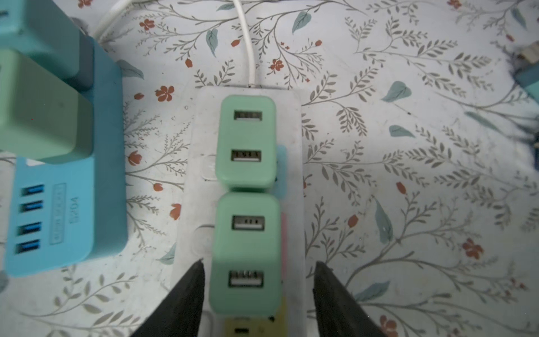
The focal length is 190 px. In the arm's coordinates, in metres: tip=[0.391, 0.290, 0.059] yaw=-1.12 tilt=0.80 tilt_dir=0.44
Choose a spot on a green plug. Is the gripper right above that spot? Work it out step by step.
Green plug: pixel (245, 248)
Spot straight below the gripper: (257, 272)
Error right in the picture ≈ -0.005 m
Error up in the picture ≈ 0.012 m
Picture right, in the arm's axes = (cos(yaw), sin(yaw)) = (cos(-1.12), sin(-1.12)) = (0.436, -0.900)
Picture up, in the arm's axes = (-sin(yaw), cos(yaw)) = (0.900, 0.436)
Move = error right × picture right + error up × picture up = -0.005 × (0.436, -0.900) + 0.012 × (0.900, 0.436) = (0.009, 0.010) m
New position = tip + move = (0.391, 0.290) + (0.009, 0.010) = (0.400, 0.300) m
Distance to move = √(0.009² + 0.010²) = 0.013 m
Lined up (within 0.02 m)? 0.013 < 0.02, so yes
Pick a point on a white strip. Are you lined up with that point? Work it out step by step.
White strip: pixel (292, 116)
Spot straight below the gripper: (257, 272)
Error right in the picture ≈ 0.026 m
Error up in the picture ≈ 0.091 m
Picture right, in the arm's axes = (cos(yaw), sin(yaw)) = (cos(-1.12), sin(-1.12)) = (0.436, -0.900)
Picture up, in the arm's axes = (-sin(yaw), cos(yaw)) = (0.900, 0.436)
Move = error right × picture right + error up × picture up = 0.026 × (0.436, -0.900) + 0.091 × (0.900, 0.436) = (0.093, 0.016) m
New position = tip + move = (0.391, 0.290) + (0.093, 0.016) = (0.484, 0.306) m
Distance to move = √(0.093² + 0.016²) = 0.094 m
Lined up (within 0.02 m)? 0.094 ≥ 0.02, so no
